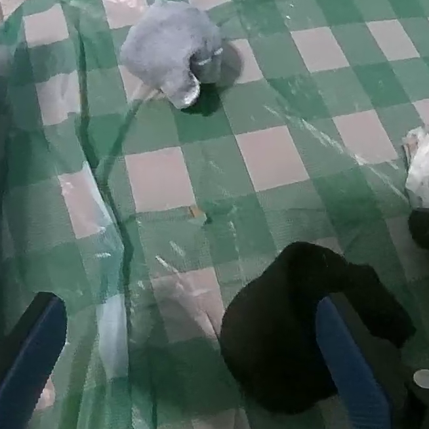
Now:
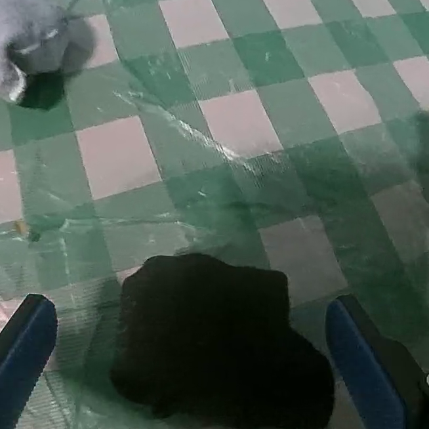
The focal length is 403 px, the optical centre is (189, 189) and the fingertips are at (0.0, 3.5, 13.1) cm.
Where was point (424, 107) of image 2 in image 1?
out of view
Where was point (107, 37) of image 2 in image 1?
[251, 58]
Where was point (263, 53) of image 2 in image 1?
[377, 80]
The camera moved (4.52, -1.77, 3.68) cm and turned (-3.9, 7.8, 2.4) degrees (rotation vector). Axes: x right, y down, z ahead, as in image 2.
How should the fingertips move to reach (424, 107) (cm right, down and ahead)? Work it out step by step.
In image 1: out of view, so can't triangulate
Depth by eye ≈ 19.3 cm
Right of the camera ≈ 13.1 cm
Down from the camera ≈ -4.6 cm
From the fingertips = (right, down, depth) − fingertips = (13.1, -4.6, 19.3) − (0.0, 3.5, 13.1) = (13.1, -8.1, 6.2) cm
Would closing now pinch that exact spot? no
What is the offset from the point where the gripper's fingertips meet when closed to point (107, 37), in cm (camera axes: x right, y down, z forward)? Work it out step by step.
In image 1: (251, 58)
Lens distortion: too large to triangulate
Depth by eye ≈ 19.7 cm
Right of the camera ≈ -4.2 cm
Down from the camera ≈ -7.9 cm
From the fingertips = (right, down, depth) − fingertips = (-4.2, -7.9, 19.7) − (0.0, 3.5, 13.1) = (-4.2, -11.4, 6.6) cm
Would closing now pinch that exact spot? no
